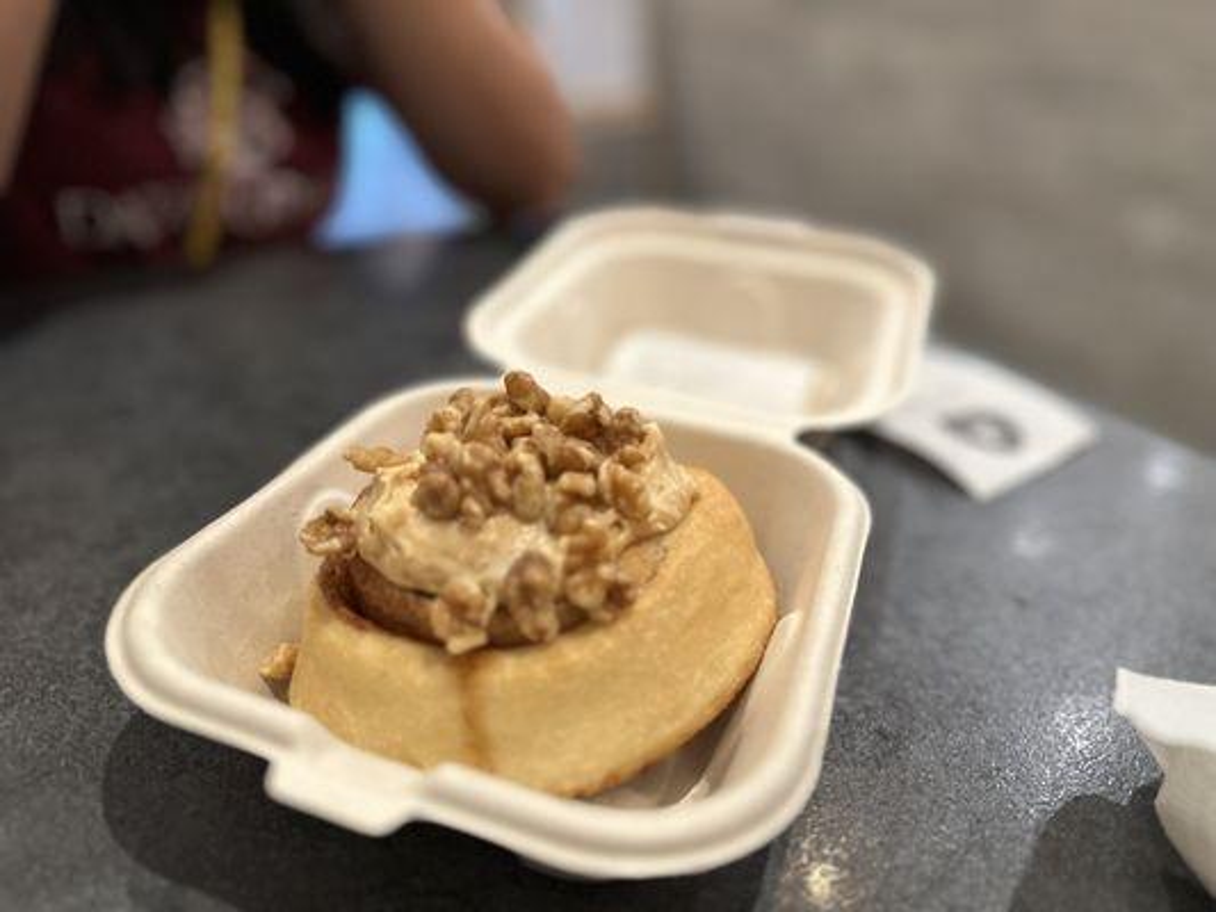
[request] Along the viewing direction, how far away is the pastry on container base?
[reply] 34.8 cm
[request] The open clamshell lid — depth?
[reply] 58.7 cm
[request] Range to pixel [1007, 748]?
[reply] 39.3 cm
